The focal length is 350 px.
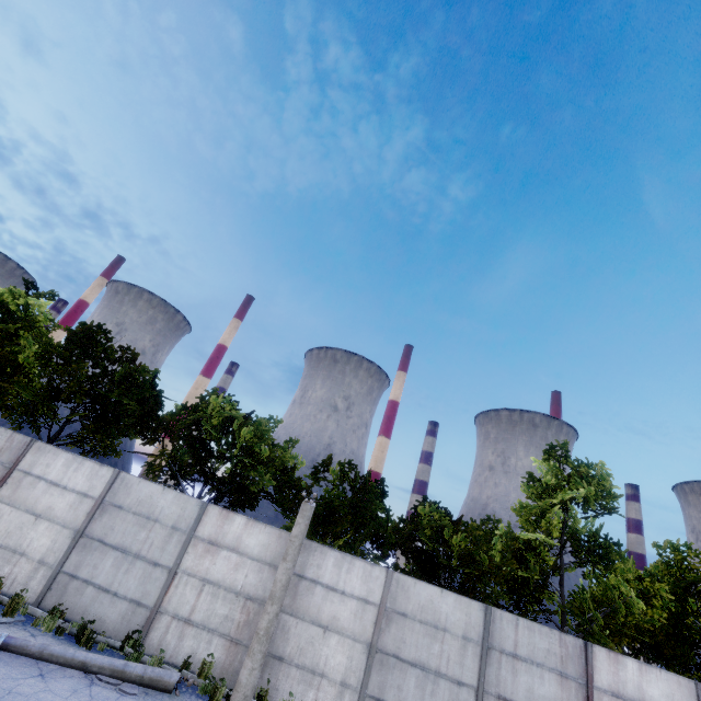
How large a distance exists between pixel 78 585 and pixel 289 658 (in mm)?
6134

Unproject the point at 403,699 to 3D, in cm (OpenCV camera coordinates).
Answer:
(135, 889, 893)

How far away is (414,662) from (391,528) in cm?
502

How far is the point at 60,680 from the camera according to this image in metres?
6.97

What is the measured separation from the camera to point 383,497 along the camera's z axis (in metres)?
15.4

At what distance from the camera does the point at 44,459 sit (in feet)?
36.3

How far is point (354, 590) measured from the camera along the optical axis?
391 inches

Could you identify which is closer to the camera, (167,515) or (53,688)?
(53,688)

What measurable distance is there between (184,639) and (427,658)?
6.46 metres

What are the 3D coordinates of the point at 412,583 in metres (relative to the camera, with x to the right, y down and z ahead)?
(1.78, 6.71, 10.10)

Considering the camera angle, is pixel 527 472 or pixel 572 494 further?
pixel 527 472

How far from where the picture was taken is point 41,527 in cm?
1021

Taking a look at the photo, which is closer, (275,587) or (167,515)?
(275,587)

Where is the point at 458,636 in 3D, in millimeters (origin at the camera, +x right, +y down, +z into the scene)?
(2951, 7834, 9586)

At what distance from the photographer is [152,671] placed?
7801mm

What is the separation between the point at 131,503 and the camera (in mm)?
10656

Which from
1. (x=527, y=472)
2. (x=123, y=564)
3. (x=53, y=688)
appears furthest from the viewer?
(x=527, y=472)

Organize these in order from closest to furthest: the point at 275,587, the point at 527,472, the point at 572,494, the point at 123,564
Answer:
1. the point at 275,587
2. the point at 123,564
3. the point at 572,494
4. the point at 527,472

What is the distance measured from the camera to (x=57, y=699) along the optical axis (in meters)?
6.45

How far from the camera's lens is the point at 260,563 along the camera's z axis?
10125 millimetres

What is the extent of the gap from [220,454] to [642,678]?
16080mm

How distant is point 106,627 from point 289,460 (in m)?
9.89

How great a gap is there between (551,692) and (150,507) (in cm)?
1221
